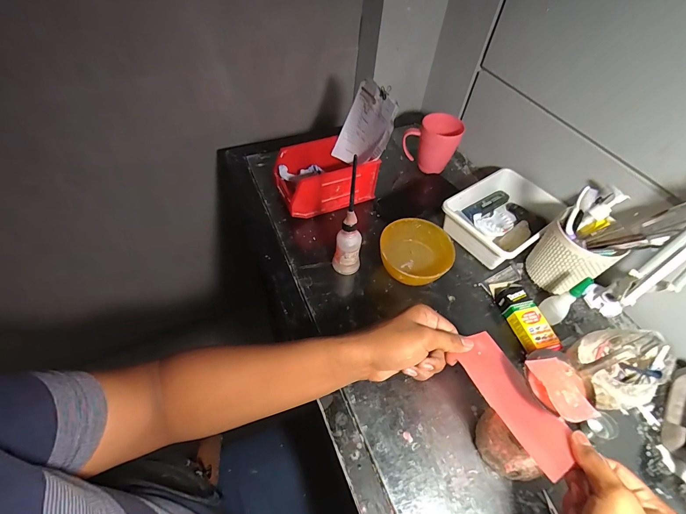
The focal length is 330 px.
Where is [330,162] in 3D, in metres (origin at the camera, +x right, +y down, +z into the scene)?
(-0.023, -0.176, 0.623)

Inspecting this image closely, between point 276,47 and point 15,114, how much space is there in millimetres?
498

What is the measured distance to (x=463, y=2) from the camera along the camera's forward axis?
67.9 centimetres

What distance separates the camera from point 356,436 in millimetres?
396

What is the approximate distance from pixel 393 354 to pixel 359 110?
16.45 inches

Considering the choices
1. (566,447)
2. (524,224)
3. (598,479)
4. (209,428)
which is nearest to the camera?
(598,479)

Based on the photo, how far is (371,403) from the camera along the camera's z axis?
41.8 centimetres

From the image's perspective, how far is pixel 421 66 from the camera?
749mm

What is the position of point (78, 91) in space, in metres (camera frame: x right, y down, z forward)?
(-0.465, -0.290, 0.586)

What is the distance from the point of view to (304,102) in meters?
0.759

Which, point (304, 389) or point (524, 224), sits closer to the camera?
point (304, 389)

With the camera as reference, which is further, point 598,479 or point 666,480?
point 666,480

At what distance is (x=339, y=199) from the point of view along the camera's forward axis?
599mm

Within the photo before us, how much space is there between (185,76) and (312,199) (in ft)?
1.168

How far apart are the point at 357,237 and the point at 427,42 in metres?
0.521

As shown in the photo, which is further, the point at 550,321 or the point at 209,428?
the point at 550,321

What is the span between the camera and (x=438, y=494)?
364mm

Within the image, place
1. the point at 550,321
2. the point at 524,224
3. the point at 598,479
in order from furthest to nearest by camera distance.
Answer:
the point at 524,224, the point at 550,321, the point at 598,479

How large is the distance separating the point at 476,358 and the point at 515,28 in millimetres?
577

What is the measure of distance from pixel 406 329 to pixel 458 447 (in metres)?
0.168

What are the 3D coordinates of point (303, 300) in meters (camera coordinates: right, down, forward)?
(-0.059, 0.066, 0.502)

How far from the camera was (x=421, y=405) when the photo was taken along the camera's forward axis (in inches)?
16.59

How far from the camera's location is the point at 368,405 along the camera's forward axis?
1.367ft
